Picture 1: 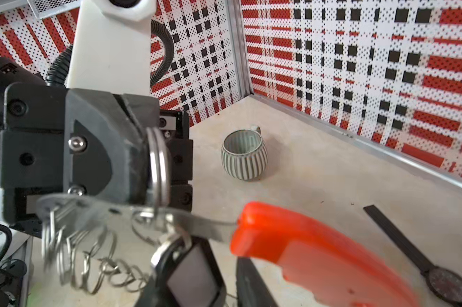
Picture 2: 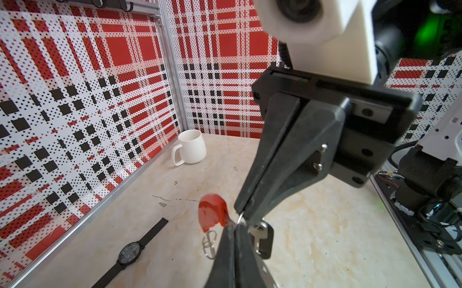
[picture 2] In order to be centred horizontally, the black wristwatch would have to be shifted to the right.
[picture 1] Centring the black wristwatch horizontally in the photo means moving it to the left.
